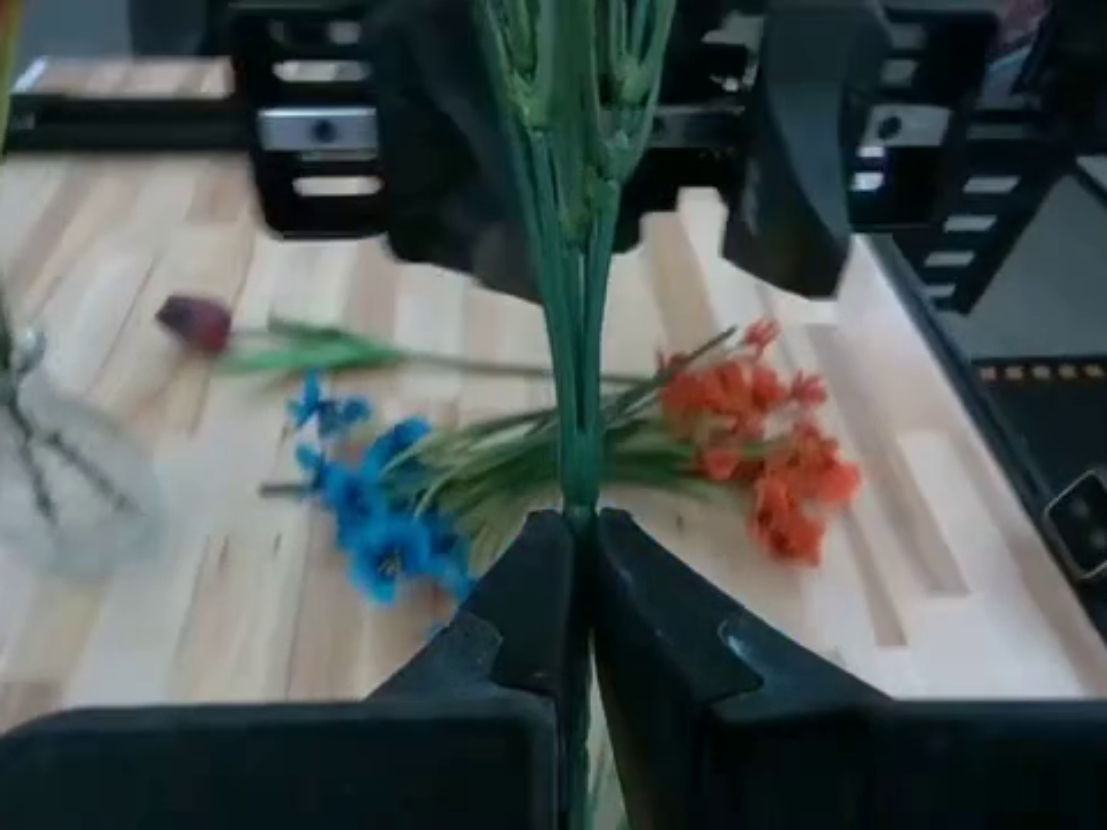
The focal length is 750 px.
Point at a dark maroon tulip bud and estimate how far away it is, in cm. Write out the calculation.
Position in the image: (194, 319)
Edges: (162, 308), (228, 334)
Span in pixels = sqrt((228 - 162)^2 + (334 - 308)^2) = 71 px
True span ≈ 4.3 cm
Distance from the camera = focal length * true span / span in pixels = 750 * 4.3 / 71 = 45.4 cm
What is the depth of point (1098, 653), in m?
0.36
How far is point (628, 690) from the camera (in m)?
0.08
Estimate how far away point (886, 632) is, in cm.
36.9
